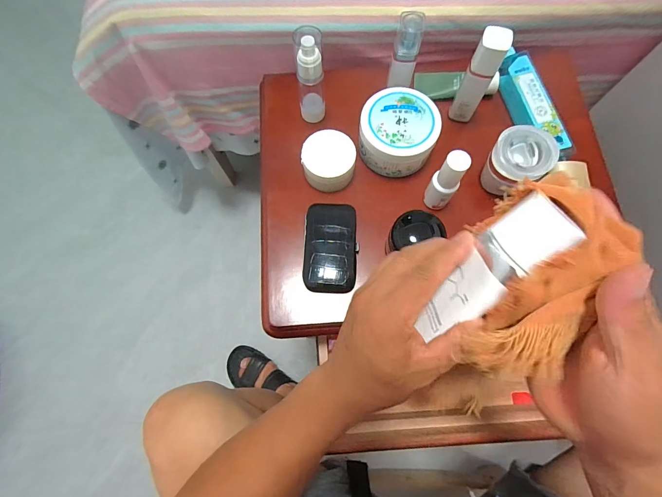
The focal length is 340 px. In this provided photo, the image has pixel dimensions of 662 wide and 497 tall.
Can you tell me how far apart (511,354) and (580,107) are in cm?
43.9

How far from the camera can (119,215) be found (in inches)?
40.72

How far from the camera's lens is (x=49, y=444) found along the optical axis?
32.36 inches

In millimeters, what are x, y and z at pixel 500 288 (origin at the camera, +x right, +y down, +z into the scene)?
(116, 27, 229)

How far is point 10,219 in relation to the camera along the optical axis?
1.00m

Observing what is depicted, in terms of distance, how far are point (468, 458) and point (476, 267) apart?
0.74 metres

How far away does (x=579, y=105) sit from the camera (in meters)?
0.47

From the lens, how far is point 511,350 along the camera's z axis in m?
0.21

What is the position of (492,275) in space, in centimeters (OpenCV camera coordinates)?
(11.2, 1.8, 23.2)

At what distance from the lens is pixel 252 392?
0.48 meters

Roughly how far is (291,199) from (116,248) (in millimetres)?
827

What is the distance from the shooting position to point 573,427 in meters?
0.22

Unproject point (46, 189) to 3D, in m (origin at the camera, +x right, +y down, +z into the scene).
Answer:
(-0.863, -0.180, 1.019)

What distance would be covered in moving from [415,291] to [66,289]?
42.88 inches

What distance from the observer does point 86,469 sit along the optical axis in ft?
2.50

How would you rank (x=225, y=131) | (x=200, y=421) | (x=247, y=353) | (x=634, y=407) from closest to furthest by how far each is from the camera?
1. (x=634, y=407)
2. (x=200, y=421)
3. (x=225, y=131)
4. (x=247, y=353)

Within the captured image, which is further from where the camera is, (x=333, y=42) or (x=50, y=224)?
(x=50, y=224)

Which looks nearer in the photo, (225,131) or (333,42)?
(333,42)

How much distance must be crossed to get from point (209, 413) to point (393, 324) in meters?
0.25

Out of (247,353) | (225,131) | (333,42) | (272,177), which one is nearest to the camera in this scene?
(272,177)

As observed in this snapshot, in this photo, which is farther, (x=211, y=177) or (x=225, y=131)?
(x=211, y=177)

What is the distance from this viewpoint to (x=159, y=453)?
0.35 m

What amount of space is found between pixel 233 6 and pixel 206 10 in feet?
0.13
